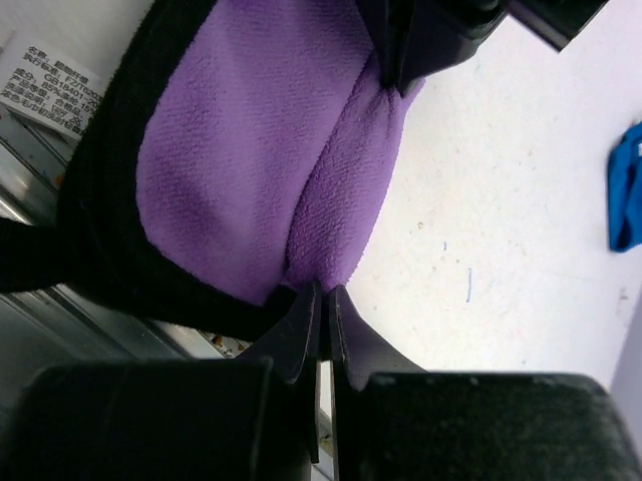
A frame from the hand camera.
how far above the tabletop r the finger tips around 1.1 inches
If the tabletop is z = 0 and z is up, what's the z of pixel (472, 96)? around 0.0 inches
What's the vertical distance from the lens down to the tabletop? around 5.4 inches
